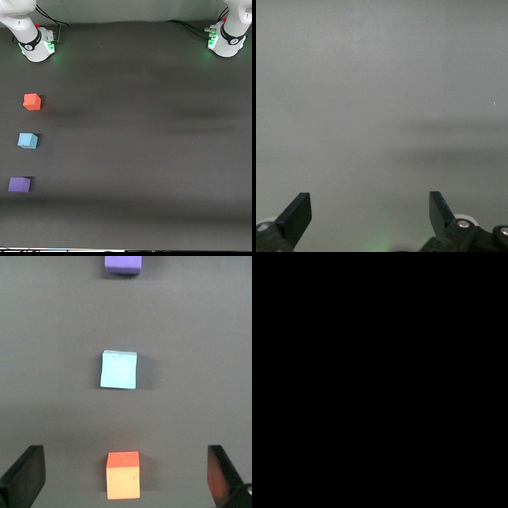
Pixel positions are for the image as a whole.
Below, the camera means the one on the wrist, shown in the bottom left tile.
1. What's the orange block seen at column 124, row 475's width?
Best guess: 6.4cm.
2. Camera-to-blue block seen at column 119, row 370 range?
The blue block seen at column 119, row 370 sits about 50.7cm away.
